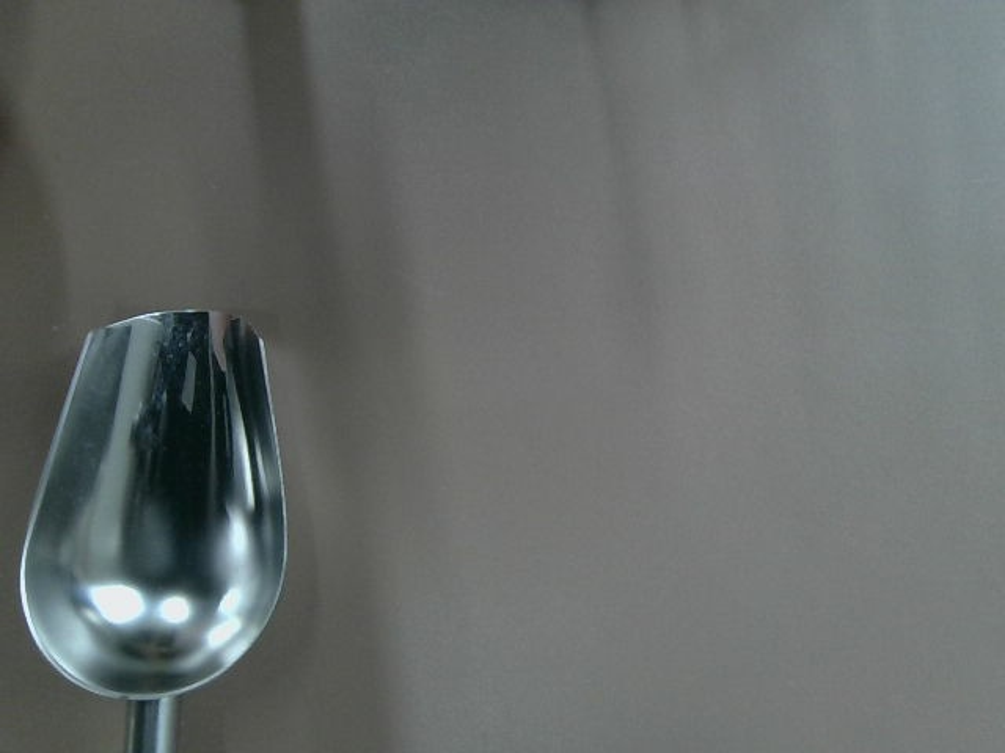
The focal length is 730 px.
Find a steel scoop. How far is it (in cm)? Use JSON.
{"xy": [157, 502], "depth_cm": 26.5}
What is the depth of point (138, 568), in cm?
25.7
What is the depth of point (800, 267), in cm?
31.4
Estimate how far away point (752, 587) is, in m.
0.314
